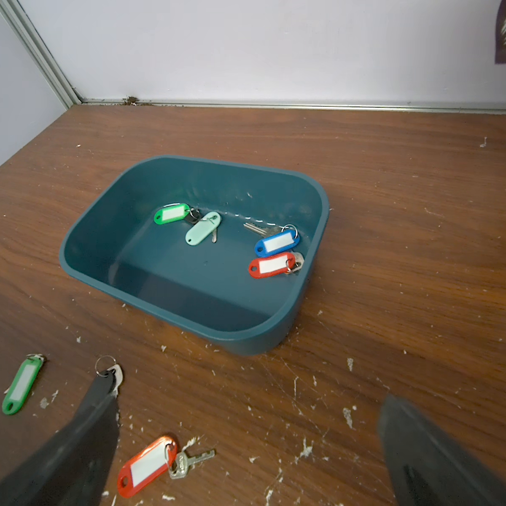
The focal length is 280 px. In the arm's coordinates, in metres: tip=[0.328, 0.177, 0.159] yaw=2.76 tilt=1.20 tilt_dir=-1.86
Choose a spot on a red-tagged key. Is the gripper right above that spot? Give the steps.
Red-tagged key: pixel (273, 266)
Going straight down, the gripper lands at: (284, 473)
Error right in the picture ≈ 0.008 m (measured parallel to the ground, though from here the point appears left of the landing spot)
Error up in the picture ≈ 0.160 m
Picture right, in the arm's axes = (cos(yaw), sin(yaw)) = (cos(2.76), sin(2.76)) = (-0.928, 0.372)
Picture up, in the arm's axes = (-sin(yaw), cos(yaw)) = (-0.372, -0.928)
Move = error right × picture right + error up × picture up = 0.008 × (-0.928, 0.372) + 0.160 × (-0.372, -0.928) = (-0.067, -0.146) m
Target = tip + move = (0.328, 0.177) + (-0.067, -0.146) = (0.261, 0.031) m
Length of the move = √((-0.067)² + (-0.146)²) = 0.161 m
Lined up (within 0.02 m)? 0.161 ≥ 0.02, so no
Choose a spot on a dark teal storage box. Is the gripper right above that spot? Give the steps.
Dark teal storage box: pixel (127, 255)
Going straight down, the gripper lands at: (284, 473)
Error right in the picture ≈ -0.172 m
Error up in the picture ≈ 0.208 m
Picture right, in the arm's axes = (cos(yaw), sin(yaw)) = (cos(2.76), sin(2.76)) = (-0.928, 0.372)
Picture up, in the arm's axes = (-sin(yaw), cos(yaw)) = (-0.372, -0.928)
Move = error right × picture right + error up × picture up = -0.172 × (-0.928, 0.372) + 0.208 × (-0.372, -0.928) = (0.082, -0.257) m
Target = tip + move = (0.328, 0.177) + (0.082, -0.257) = (0.410, -0.080) m
Length of the move = √(0.082² + (-0.257)²) = 0.270 m
Lined up (within 0.02 m)? 0.270 ≥ 0.02, so no
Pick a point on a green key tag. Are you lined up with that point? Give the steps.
Green key tag: pixel (28, 370)
Going straight down, the gripper lands at: (284, 473)
Error right in the picture ≈ -0.253 m
Error up in the picture ≈ 0.083 m
Picture right, in the arm's axes = (cos(yaw), sin(yaw)) = (cos(2.76), sin(2.76)) = (-0.928, 0.372)
Picture up, in the arm's axes = (-sin(yaw), cos(yaw)) = (-0.372, -0.928)
Move = error right × picture right + error up × picture up = -0.253 × (-0.928, 0.372) + 0.083 × (-0.372, -0.928) = (0.204, -0.171) m
Target = tip + move = (0.328, 0.177) + (0.204, -0.171) = (0.532, 0.006) m
Length of the move = √(0.204² + (-0.171)²) = 0.266 m
Lined up (within 0.02 m)? 0.266 ≥ 0.02, so no
